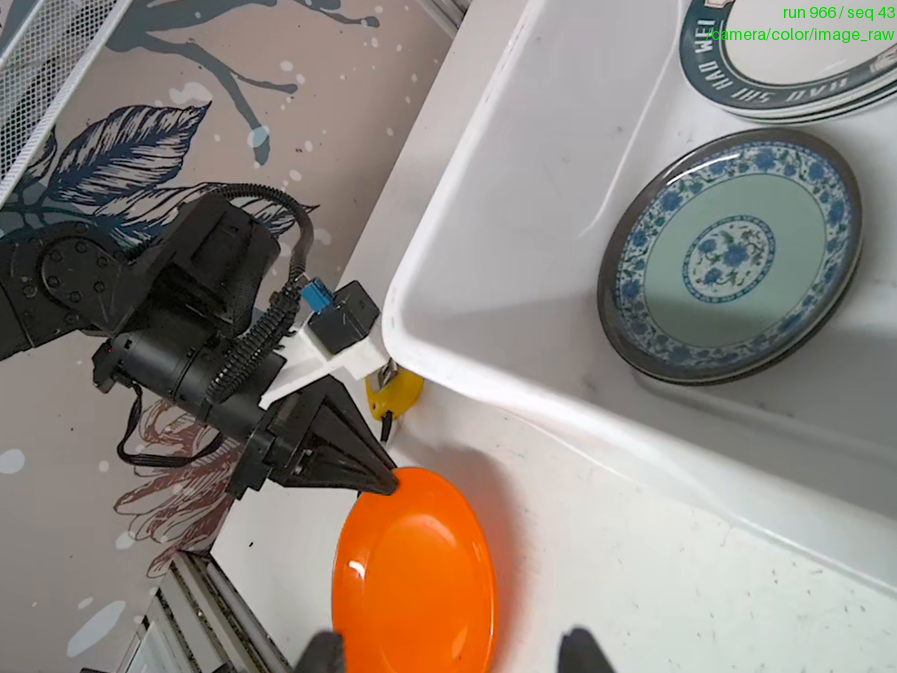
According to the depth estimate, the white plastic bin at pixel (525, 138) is 38.1 cm from the camera.
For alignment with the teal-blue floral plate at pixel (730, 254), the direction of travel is right.
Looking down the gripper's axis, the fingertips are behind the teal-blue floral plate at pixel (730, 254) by 27.6 cm.
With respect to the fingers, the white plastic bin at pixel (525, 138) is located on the right.
